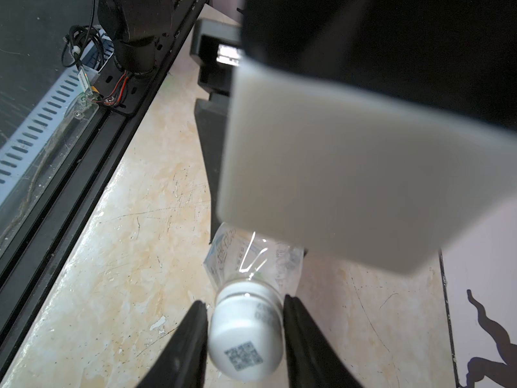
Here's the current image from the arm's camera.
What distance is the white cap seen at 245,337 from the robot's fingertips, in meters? roughly 0.015 m
